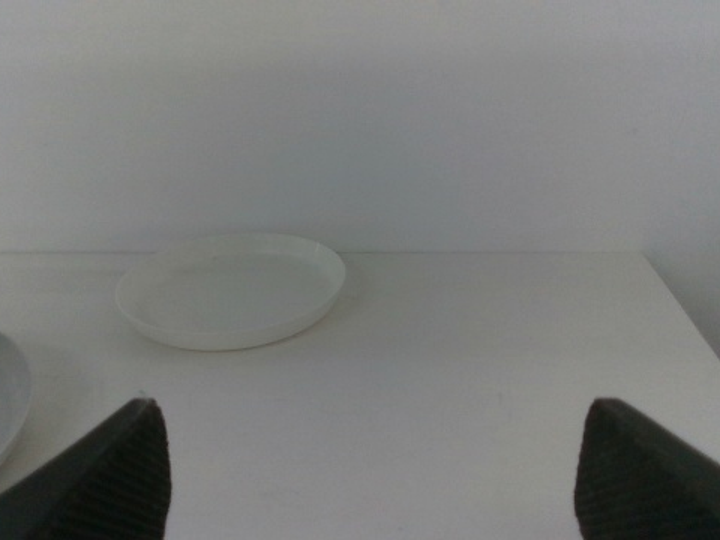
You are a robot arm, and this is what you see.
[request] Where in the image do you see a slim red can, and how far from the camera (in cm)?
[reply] No slim red can in view, so I can't say.
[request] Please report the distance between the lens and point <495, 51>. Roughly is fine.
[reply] About 57 cm
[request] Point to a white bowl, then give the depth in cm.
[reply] <234, 290>, 57 cm
